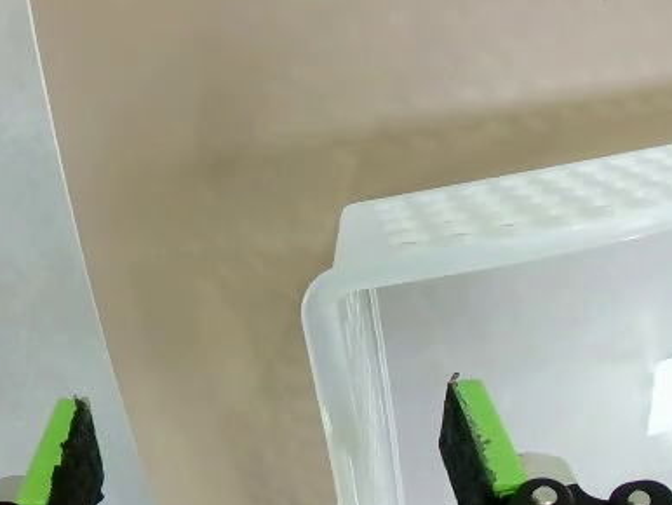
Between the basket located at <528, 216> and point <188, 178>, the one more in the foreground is the basket located at <528, 216>.
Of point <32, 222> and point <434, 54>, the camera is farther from point <32, 222>.
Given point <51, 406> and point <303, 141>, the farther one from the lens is point <51, 406>.
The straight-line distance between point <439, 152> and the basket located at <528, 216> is 4.8 centimeters.
